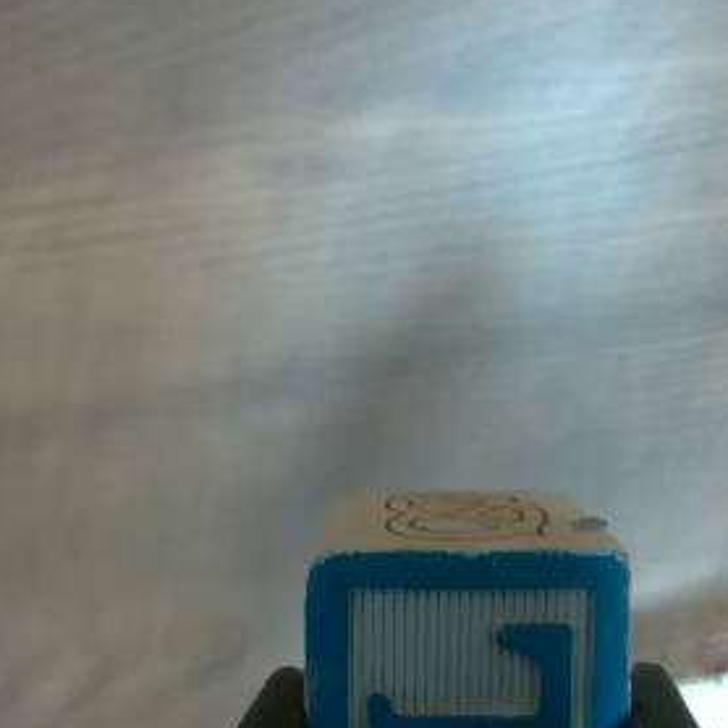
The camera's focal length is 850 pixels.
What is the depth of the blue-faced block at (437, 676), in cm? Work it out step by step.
Real size ≈ 2.8 cm
Endpoints: (310, 680), (627, 671)
Size in pixels = sqrt((627 - 310)^2 + (680 - 671)^2) = 317 px
Depth = focal length * real size / size in pixels = 850 * 2.8 / 317 = 7.5 cm
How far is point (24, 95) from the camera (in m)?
0.26
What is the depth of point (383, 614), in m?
0.07
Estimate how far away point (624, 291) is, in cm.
27.2
